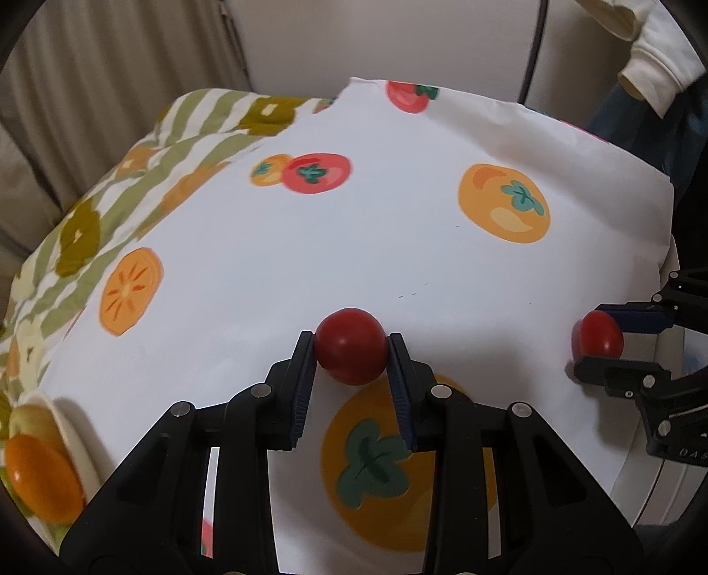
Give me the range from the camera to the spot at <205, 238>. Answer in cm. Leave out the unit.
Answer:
19.3
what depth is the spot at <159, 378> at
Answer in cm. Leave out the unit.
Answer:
13.3
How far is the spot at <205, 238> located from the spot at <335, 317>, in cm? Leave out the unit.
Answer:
14.4
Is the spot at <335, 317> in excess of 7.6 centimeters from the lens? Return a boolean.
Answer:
true
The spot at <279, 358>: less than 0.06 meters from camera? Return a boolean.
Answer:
false
